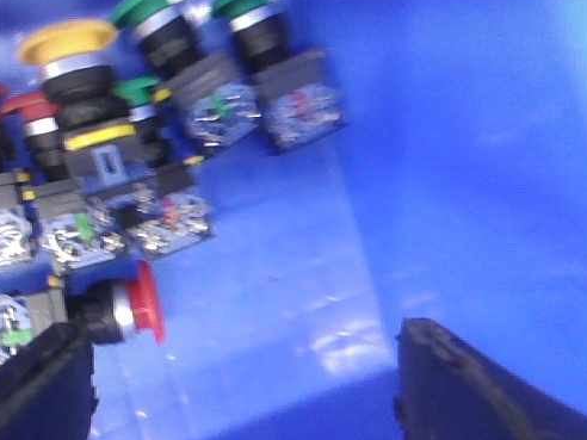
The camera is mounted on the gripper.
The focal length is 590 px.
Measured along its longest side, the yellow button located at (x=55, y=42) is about 36 millimeters.
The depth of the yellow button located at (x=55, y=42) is 215 millimeters.
